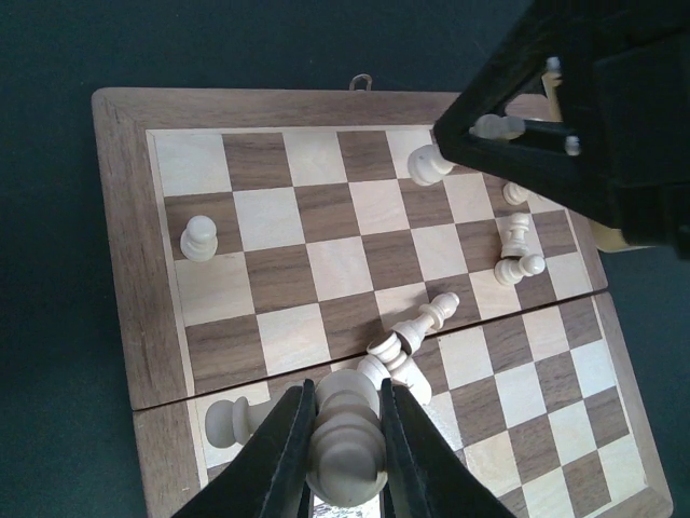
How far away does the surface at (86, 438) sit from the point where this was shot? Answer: Approximately 0.179 m.
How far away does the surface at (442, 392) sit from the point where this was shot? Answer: Approximately 0.219 m.
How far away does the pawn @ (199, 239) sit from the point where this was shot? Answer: Approximately 0.166 m.
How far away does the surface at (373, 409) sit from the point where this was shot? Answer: Approximately 0.080 m.
